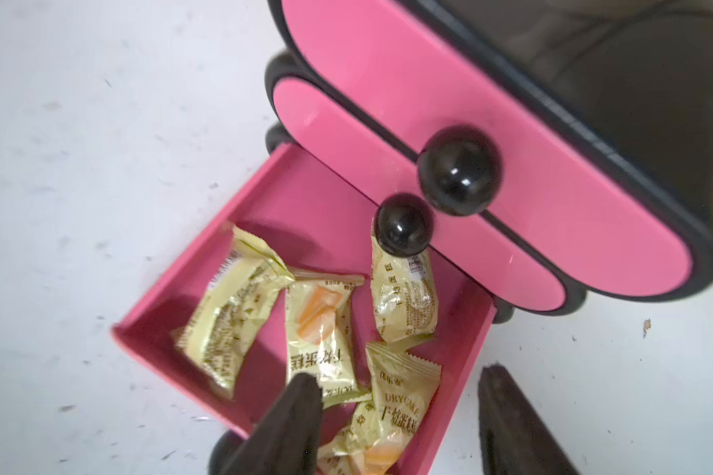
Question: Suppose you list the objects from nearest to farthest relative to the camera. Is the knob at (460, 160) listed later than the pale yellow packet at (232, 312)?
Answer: no

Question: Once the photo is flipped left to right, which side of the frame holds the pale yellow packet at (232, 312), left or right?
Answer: right

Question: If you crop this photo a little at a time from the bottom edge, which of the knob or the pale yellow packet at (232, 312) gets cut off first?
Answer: the pale yellow packet

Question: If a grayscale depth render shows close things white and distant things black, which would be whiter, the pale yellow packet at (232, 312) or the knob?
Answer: the knob

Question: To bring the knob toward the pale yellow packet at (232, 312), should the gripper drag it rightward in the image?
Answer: no

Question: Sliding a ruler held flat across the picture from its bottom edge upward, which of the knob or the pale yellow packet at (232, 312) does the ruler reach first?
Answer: the pale yellow packet

